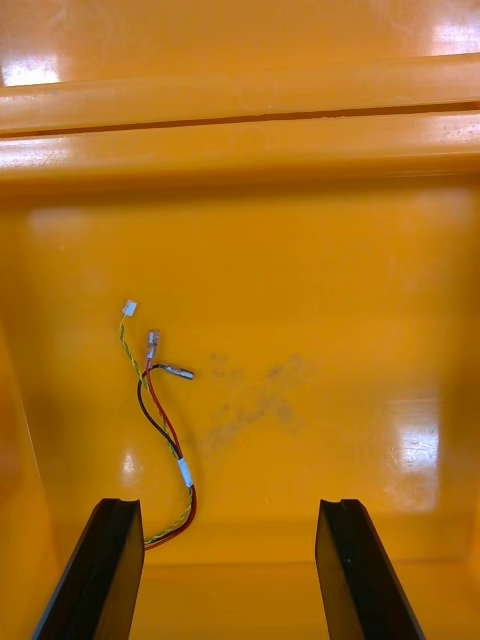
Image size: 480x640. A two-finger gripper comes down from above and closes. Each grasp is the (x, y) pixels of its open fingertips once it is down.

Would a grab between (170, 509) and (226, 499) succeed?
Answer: No

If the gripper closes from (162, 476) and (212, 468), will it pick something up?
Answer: Yes

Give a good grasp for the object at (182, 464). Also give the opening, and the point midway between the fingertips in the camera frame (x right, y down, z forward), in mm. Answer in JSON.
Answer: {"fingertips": [[152, 470], [214, 449]], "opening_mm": 45, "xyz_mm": [-32, 93, 260]}

